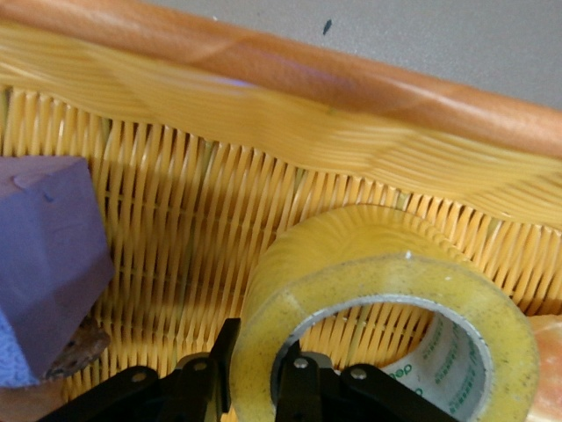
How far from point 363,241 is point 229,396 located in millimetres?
75

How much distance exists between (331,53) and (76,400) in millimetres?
118

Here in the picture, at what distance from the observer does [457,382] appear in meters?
0.129

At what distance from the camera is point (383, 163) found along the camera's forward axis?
0.122 meters

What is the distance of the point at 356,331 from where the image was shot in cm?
17.7

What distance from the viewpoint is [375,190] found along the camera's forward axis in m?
0.152

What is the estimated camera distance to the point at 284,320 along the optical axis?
0.109 m

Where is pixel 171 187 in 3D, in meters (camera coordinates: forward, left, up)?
(0.152, 0.050, 0.011)

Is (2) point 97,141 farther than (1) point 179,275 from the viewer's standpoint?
No

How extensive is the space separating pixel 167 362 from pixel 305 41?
0.572 ft

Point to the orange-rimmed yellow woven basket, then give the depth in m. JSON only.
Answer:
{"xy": [263, 79], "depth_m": 0.080}

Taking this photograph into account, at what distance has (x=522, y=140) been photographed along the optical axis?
8.5cm

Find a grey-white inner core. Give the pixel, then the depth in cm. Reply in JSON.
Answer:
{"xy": [385, 326], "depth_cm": 17.6}

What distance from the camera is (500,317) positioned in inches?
4.12

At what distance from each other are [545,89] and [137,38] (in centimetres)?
15.7

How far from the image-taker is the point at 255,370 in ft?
0.381

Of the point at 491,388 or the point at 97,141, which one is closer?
the point at 491,388

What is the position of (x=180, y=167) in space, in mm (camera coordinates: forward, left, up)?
(148, 45, 20)

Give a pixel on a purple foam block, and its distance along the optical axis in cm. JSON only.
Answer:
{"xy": [49, 264], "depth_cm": 11.8}

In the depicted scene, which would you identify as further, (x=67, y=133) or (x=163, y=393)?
(x=67, y=133)
